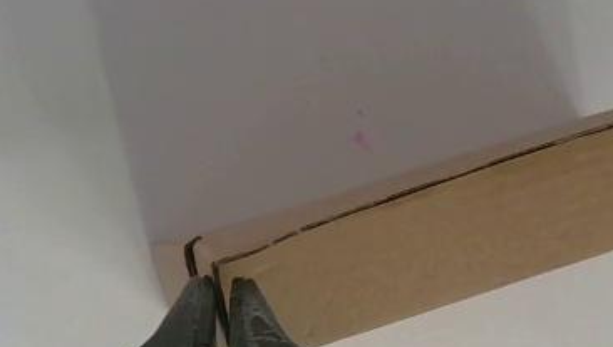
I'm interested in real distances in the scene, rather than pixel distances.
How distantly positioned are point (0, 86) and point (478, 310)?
22.3 cm

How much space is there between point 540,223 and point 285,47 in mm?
154

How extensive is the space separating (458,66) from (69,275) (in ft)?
0.620

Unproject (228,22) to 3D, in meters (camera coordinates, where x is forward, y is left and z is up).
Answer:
(0.300, 0.033, 0.062)

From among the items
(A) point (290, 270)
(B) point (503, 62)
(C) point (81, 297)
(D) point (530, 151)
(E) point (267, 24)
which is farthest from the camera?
(B) point (503, 62)

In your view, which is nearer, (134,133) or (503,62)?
(134,133)

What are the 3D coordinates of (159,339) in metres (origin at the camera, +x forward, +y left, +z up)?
(0.105, 0.022, -0.025)

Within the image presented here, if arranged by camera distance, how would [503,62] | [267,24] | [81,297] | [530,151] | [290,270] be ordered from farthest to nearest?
1. [503,62]
2. [267,24]
3. [81,297]
4. [530,151]
5. [290,270]

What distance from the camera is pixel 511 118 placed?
1.093 feet

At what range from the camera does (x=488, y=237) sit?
0.588 feet

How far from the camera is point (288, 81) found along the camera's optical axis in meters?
0.306

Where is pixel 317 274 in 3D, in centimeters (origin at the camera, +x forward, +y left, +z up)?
(16.6, -0.2, -2.3)

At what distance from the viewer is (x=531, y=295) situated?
0.332m

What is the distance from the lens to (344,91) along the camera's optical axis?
312 millimetres

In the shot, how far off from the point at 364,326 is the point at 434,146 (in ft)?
0.539

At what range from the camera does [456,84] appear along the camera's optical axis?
0.326m

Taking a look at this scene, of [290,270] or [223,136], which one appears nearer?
[290,270]

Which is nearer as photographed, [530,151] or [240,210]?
[530,151]

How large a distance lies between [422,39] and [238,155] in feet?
0.316

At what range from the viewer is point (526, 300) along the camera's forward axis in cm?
33.1

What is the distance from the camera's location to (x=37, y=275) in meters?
0.273

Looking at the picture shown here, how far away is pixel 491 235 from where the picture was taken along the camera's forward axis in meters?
0.180
